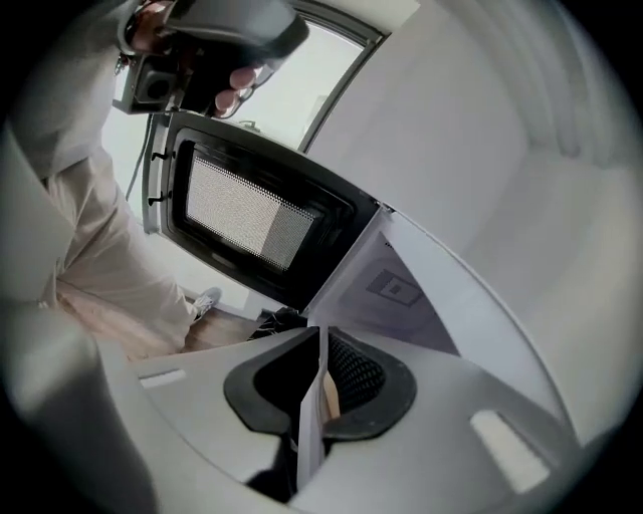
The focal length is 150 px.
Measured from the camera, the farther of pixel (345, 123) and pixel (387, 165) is pixel (387, 165).
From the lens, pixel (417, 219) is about 58 cm away.
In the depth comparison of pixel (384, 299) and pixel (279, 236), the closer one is pixel (279, 236).
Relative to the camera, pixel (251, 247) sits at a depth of 25 cm.
